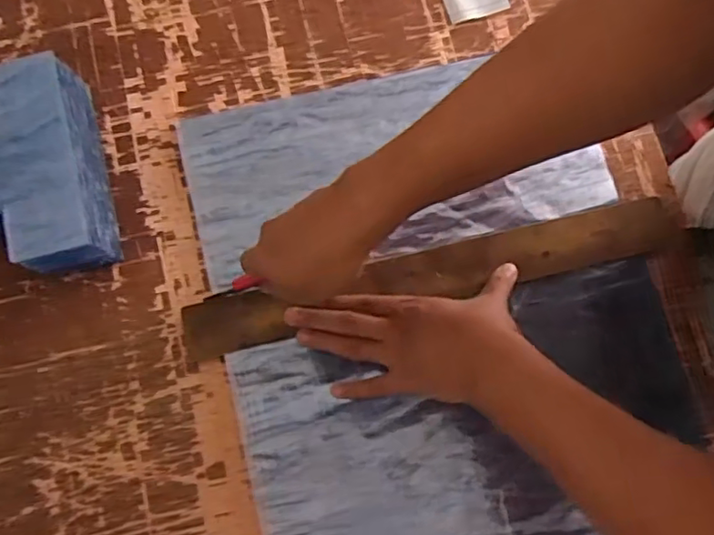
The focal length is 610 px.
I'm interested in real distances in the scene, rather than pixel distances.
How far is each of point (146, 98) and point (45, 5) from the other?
0.477ft

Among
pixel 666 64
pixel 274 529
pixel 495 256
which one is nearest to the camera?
pixel 666 64

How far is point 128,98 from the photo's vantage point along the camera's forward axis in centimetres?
57.0

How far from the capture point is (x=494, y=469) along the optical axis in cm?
50.5

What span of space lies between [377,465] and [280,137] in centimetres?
30.3

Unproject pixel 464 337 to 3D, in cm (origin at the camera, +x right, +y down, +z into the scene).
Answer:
(7.8, 5.1, 44.2)

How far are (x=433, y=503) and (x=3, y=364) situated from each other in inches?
15.15

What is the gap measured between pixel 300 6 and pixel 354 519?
47.5 cm

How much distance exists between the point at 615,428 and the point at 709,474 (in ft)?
0.172

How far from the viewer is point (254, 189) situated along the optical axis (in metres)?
0.546

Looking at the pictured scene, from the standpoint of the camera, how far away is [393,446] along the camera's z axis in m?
0.507

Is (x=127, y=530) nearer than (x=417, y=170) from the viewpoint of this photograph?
No

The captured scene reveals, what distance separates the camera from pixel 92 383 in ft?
1.691

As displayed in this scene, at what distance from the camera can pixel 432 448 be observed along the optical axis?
50.8 centimetres

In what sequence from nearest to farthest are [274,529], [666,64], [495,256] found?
[666,64] → [274,529] → [495,256]

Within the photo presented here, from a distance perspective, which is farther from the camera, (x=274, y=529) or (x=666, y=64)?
(x=274, y=529)

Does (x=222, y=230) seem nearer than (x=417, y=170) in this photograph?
No

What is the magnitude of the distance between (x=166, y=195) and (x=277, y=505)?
0.948 ft

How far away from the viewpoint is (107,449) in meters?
0.505

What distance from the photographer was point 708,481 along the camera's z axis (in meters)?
0.328

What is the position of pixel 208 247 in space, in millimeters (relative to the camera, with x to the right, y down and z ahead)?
(-132, -17, 533)

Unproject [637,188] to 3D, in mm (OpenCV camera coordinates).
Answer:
(262, -74, 569)

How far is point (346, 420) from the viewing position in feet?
1.671
